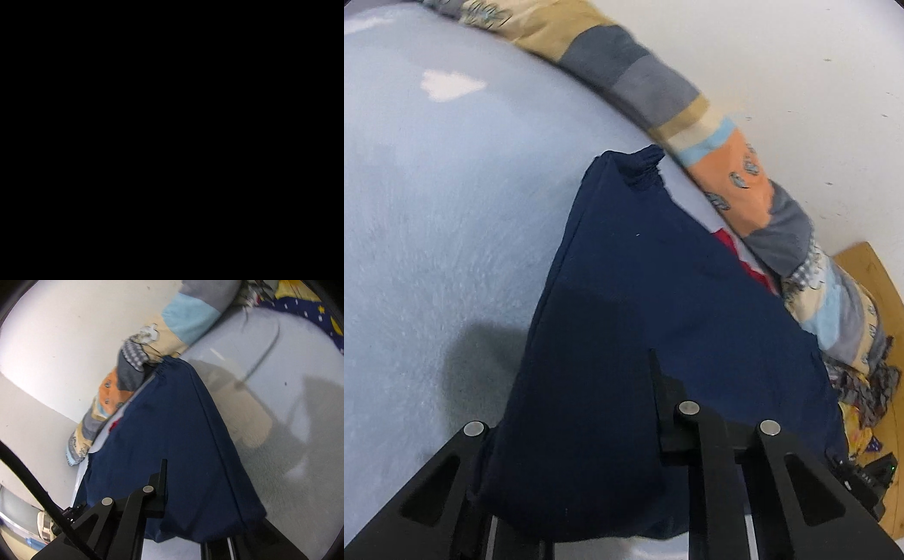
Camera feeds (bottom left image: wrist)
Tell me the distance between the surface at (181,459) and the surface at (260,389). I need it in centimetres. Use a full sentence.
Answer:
The segment joining the surface at (181,459) and the surface at (260,389) has a length of 11.3 centimetres.
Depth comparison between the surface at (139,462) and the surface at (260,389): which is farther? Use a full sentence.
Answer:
From the camera's viewpoint, the farther of the surface at (139,462) and the surface at (260,389) is the surface at (139,462).
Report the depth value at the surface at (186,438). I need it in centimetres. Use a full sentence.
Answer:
From where the picture was taken, the surface at (186,438) is about 14.7 centimetres away.
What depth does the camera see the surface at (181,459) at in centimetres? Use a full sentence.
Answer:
The z-distance from the camera to the surface at (181,459) is 13.9 centimetres.
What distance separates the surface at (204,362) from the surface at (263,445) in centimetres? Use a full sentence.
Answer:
Measured point to point, the surface at (204,362) and the surface at (263,445) are 18.4 centimetres apart.
